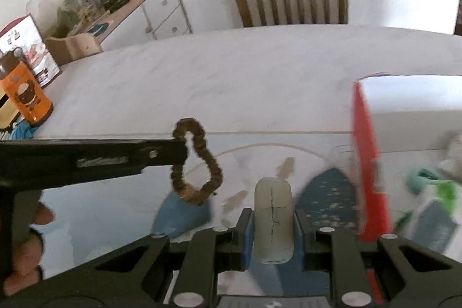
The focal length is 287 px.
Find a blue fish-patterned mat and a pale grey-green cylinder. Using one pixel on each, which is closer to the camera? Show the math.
Blue fish-patterned mat: pixel (329, 191), depth: about 31.0 cm
Pale grey-green cylinder: pixel (274, 222), depth: about 13.3 cm
Depths: 13.3 < 31.0
Closer to the camera: pale grey-green cylinder
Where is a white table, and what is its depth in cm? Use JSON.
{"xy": [260, 75], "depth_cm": 46.3}
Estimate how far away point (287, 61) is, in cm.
48.0
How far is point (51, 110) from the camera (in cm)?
53.6
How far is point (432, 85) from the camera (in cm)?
24.9
